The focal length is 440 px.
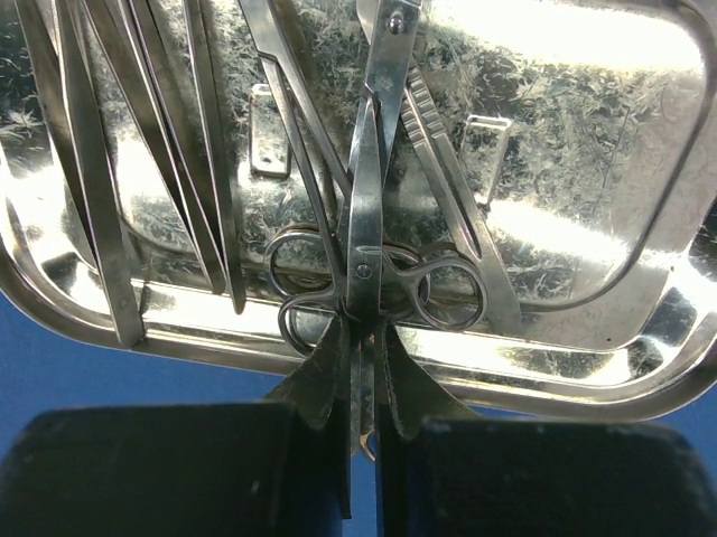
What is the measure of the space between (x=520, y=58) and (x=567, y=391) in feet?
0.372

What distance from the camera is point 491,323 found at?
15.1 centimetres

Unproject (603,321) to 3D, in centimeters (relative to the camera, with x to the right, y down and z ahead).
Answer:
(8.0, 1.6, 14.8)

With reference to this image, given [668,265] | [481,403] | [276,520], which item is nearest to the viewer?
[276,520]

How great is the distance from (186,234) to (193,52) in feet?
0.170

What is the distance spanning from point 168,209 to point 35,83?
0.048 meters

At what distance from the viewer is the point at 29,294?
154 mm

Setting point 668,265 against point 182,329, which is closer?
point 668,265

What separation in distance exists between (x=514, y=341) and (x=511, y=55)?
0.091 meters

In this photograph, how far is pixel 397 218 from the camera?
0.444ft

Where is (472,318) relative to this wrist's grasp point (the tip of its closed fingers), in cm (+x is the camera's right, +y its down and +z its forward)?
(3.7, -0.3, 0.1)

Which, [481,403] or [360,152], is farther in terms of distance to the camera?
[481,403]

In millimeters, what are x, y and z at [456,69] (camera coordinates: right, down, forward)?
(23, -54, 114)

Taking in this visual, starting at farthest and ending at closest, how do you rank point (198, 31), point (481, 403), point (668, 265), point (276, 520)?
point (481, 403) > point (668, 265) > point (198, 31) > point (276, 520)

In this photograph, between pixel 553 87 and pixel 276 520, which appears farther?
pixel 553 87

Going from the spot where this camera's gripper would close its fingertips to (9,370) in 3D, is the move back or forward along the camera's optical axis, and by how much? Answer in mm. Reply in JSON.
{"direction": "forward", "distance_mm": 28}

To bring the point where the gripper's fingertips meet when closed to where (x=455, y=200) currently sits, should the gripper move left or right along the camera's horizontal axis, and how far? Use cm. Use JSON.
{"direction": "right", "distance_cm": 2.7}

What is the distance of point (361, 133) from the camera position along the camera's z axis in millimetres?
115

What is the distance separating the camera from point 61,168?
0.430 ft

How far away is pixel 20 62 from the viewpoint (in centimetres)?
12.1

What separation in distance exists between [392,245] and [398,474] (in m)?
0.092

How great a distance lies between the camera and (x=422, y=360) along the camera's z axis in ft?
0.526

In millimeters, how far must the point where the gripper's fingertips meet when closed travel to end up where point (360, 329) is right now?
17

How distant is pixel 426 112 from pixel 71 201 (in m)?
0.115

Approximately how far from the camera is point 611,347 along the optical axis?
0.153 m

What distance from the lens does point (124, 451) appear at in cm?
3.2

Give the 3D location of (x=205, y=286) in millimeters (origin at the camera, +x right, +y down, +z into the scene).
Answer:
(-56, 4, 153)
